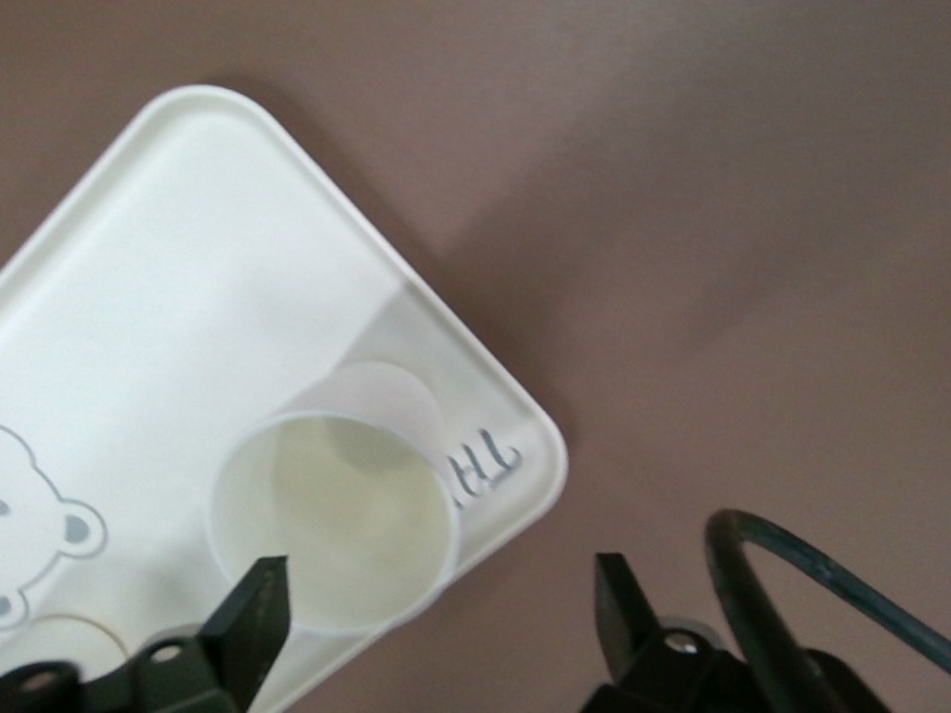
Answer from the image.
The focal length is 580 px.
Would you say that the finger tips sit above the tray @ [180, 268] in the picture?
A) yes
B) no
B)
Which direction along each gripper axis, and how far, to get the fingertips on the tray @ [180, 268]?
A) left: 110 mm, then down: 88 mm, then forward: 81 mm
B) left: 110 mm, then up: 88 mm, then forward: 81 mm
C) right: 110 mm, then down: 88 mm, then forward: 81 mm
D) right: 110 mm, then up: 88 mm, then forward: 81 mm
B)
